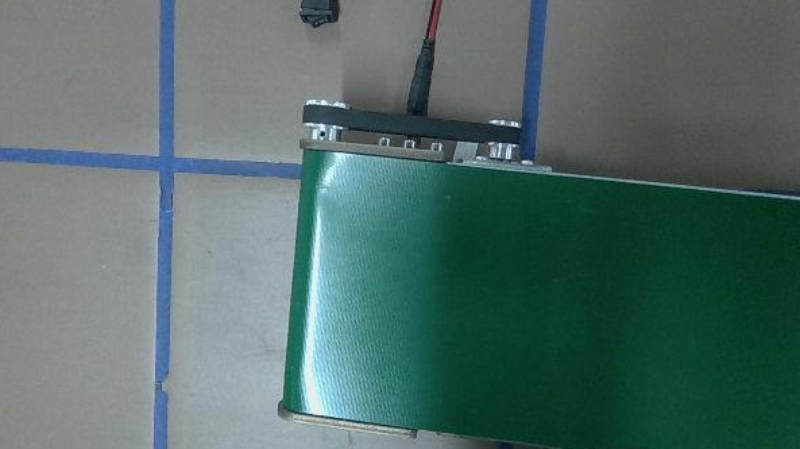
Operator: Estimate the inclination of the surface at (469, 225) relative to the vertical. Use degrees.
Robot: 89 degrees
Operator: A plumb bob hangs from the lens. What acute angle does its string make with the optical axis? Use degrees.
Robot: 6 degrees
